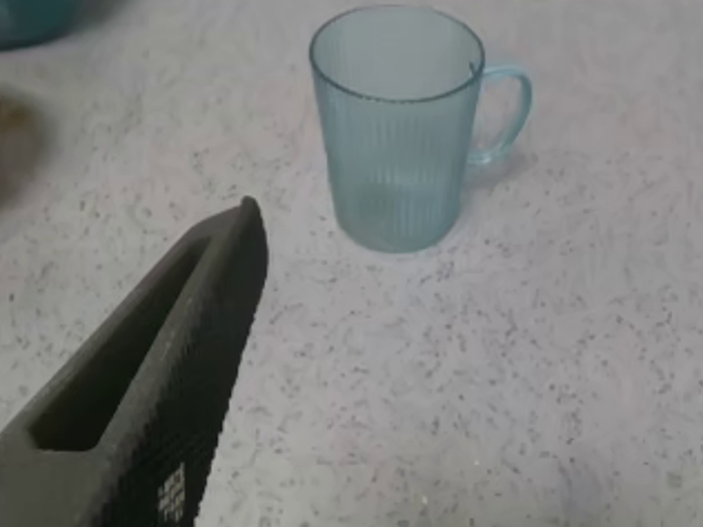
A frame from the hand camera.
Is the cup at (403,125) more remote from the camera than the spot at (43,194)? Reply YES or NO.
NO.
